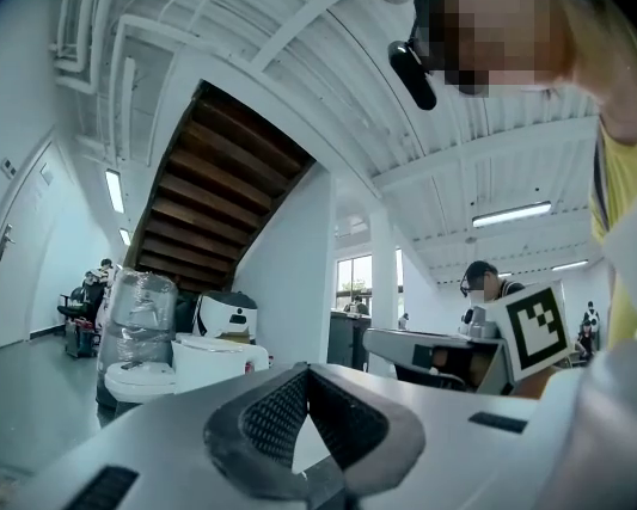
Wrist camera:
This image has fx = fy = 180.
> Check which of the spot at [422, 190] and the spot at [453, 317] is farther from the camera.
The spot at [453, 317]
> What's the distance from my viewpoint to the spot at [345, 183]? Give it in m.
1.95 m
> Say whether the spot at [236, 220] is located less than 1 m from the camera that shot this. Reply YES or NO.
NO
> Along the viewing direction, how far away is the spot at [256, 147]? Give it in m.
1.59 m
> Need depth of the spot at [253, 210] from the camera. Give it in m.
2.06 m
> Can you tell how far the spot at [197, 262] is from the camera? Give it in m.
2.09 m
